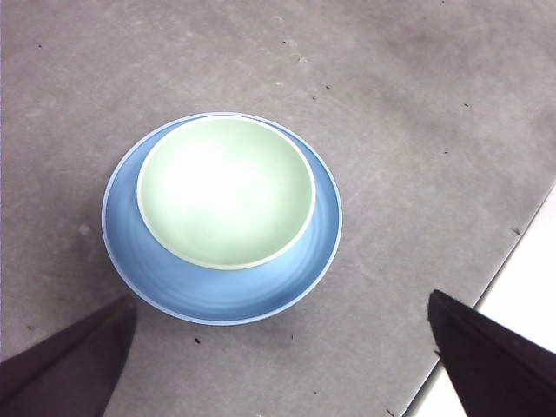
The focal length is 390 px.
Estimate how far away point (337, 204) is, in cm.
34.2
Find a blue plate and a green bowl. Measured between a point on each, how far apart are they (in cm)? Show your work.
Blue plate: at (194, 293), depth ≈ 29.7 cm
Green bowl: at (227, 191), depth ≈ 34.8 cm
Gap across the image ≈ 8.1 cm
Depth gap = 34.8 − 29.7 = 5.1 cm
Total distance = √(gap across the image² + depth gap²) = √(8.1² + 5.1²) = 9.6 cm
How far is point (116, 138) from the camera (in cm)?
38.3
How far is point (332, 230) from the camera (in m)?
0.332
